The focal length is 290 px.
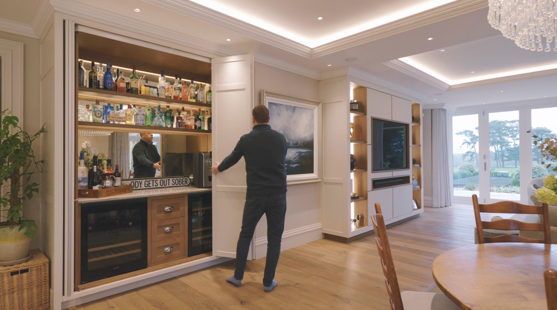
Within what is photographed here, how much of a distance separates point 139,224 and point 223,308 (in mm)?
1186

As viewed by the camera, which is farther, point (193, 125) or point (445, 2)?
point (193, 125)

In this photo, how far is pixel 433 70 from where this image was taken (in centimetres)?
518

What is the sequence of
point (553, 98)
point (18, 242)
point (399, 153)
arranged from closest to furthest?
point (18, 242), point (399, 153), point (553, 98)

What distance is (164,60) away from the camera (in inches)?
130

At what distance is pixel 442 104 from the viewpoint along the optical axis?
23.7ft

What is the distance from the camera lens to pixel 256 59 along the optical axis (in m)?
3.62

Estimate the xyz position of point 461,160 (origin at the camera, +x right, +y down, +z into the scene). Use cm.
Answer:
(493, 16, 789)

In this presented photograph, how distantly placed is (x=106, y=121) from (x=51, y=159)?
0.65 metres

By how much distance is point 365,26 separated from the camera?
344 centimetres

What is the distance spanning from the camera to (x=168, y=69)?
3.61 m

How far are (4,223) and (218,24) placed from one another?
103 inches

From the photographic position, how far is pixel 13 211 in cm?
245

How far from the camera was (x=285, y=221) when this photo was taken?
155 inches

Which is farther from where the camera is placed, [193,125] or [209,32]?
[193,125]

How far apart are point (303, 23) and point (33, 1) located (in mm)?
2494

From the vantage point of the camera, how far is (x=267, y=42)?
3309 millimetres

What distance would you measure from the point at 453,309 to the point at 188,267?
2521 mm

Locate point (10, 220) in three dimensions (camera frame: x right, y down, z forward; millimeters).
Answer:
(-2269, 556, 2482)

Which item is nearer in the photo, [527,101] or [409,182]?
[409,182]

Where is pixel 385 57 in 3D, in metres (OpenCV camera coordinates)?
(1.41, -1.27, 3.84)

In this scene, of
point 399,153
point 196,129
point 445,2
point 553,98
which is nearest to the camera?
point 445,2

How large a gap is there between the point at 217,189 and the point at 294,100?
63.6 inches
